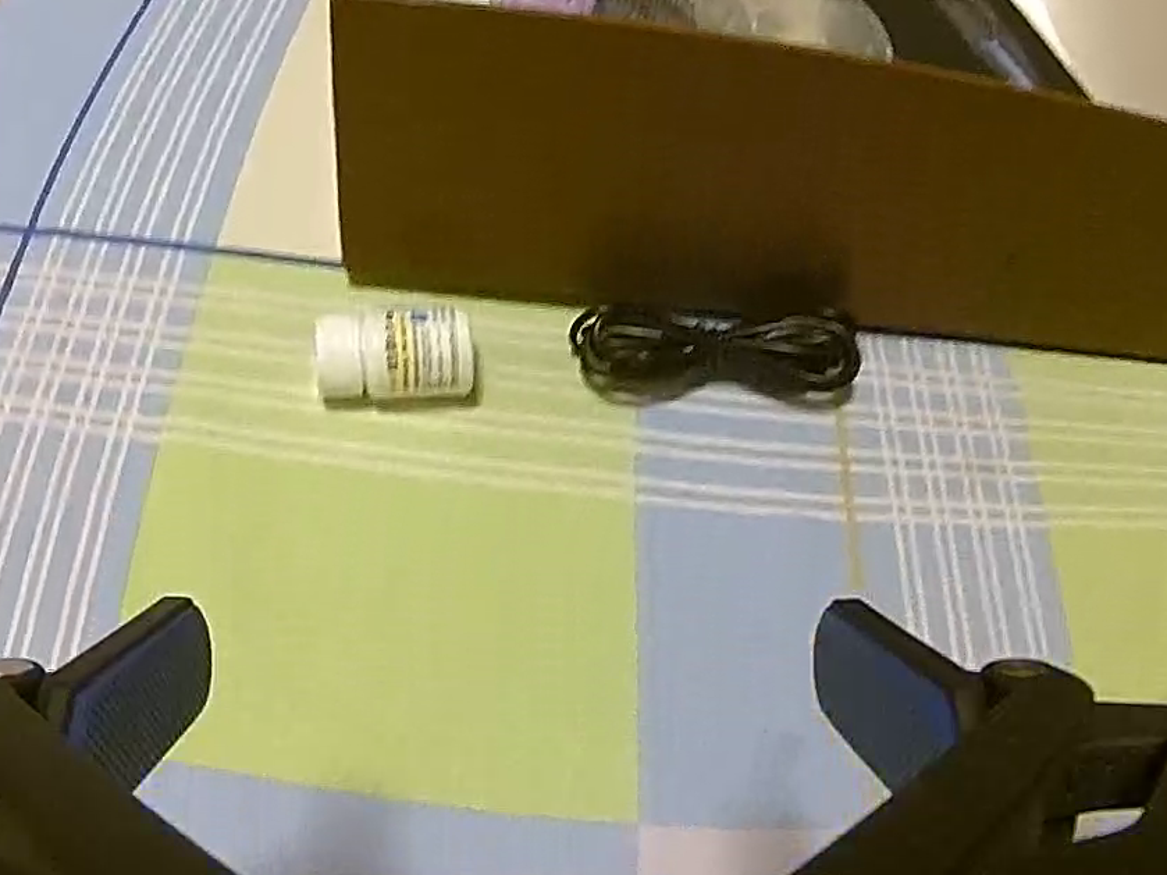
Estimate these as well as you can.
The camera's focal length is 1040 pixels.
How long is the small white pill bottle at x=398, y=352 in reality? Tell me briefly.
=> I'd guess 4.7 centimeters.
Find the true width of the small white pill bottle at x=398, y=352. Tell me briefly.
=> roughly 2.8 centimeters
